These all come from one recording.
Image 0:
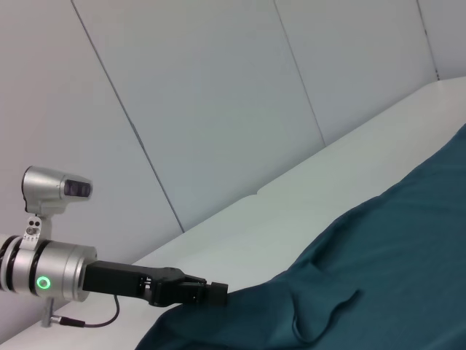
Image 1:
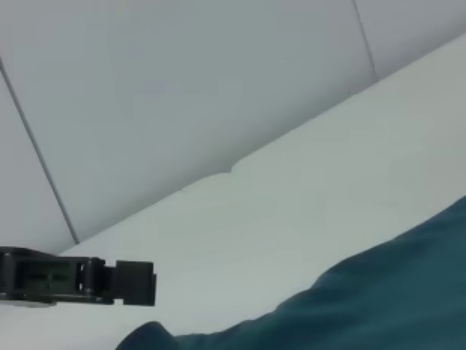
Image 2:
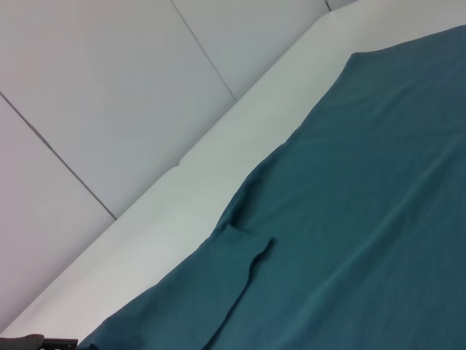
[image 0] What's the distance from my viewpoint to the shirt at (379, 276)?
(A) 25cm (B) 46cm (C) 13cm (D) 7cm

B

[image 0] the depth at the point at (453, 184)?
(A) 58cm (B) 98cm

A

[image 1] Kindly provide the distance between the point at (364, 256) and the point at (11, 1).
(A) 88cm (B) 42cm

B

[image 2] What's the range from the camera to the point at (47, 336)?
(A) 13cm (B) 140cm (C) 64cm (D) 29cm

C

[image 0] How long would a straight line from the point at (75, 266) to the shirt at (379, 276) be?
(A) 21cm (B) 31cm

B

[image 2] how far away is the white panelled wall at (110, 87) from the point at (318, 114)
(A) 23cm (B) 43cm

B

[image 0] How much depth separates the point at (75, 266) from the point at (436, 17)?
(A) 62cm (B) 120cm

A

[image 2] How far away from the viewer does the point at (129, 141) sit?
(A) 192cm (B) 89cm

B

